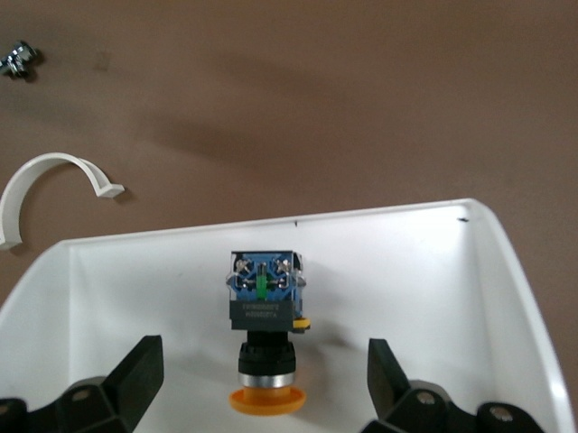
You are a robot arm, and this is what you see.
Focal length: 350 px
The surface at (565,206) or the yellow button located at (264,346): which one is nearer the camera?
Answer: The yellow button located at (264,346).
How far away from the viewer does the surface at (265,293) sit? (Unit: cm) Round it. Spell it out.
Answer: Eighteen centimetres.
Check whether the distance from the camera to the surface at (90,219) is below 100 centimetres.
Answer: Yes.
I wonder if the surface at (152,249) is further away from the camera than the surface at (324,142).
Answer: No.
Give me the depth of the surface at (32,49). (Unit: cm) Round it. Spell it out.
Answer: Fifty-one centimetres.
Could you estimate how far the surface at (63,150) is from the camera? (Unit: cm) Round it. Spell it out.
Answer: Forty-nine centimetres.
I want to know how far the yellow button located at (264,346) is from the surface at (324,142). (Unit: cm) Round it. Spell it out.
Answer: Thirty centimetres.
